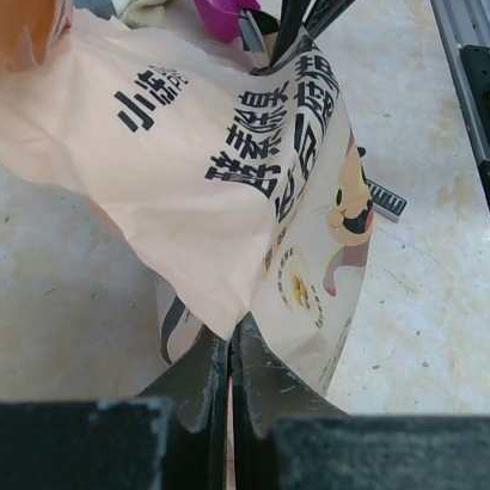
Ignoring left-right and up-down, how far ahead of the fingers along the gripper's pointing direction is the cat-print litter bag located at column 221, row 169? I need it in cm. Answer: 2.9 centimetres.
